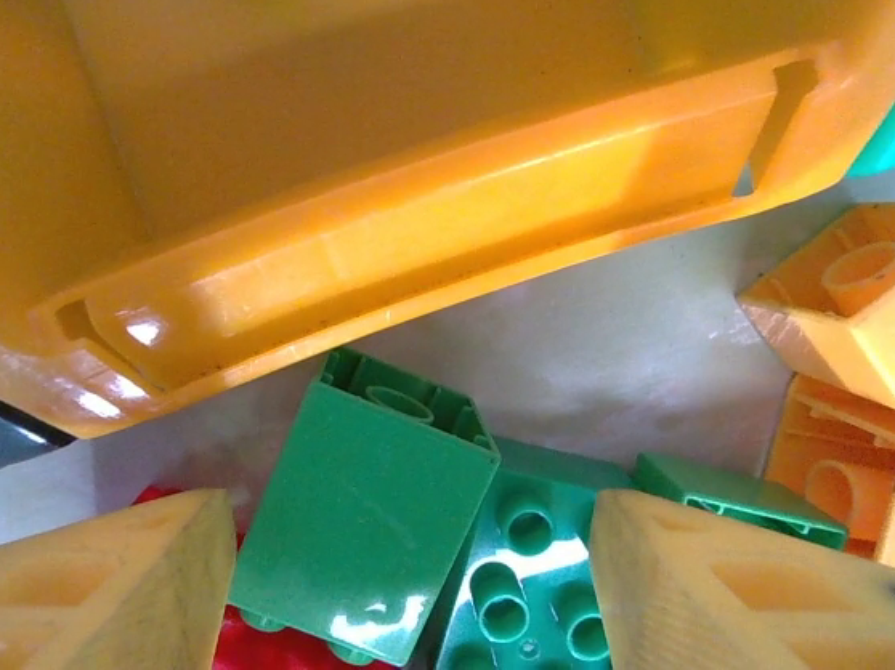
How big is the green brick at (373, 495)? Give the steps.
Real span ~ 4.7 cm
Endpoints: (315, 636), (423, 378)
Apparent span = sqrt((423 - 315)**2 + (636 - 378)**2) = 280 px
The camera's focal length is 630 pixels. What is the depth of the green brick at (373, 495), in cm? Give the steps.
Distance from the camera = focal length * real span / apparent span = 630 * 4.7 / 280 = 10.6 cm
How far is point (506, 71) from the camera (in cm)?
11.7
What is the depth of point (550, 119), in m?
0.077
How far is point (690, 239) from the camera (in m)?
0.126
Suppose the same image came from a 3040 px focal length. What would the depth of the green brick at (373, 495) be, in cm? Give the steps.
Distance from the camera = focal length * real span / apparent span = 3040 * 4.7 / 280 = 51.0 cm
